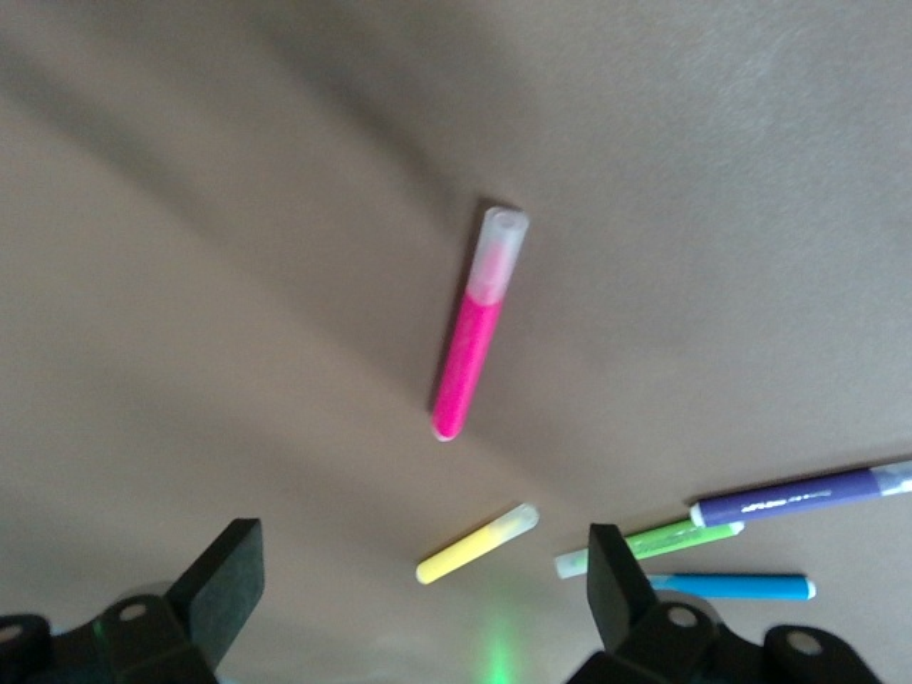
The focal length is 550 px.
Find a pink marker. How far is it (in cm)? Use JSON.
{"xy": [505, 227], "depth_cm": 19.3}
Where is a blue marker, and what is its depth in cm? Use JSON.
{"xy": [774, 587], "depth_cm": 39.5}
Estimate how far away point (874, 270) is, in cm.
20.5
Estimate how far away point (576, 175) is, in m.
0.18
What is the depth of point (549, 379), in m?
0.26
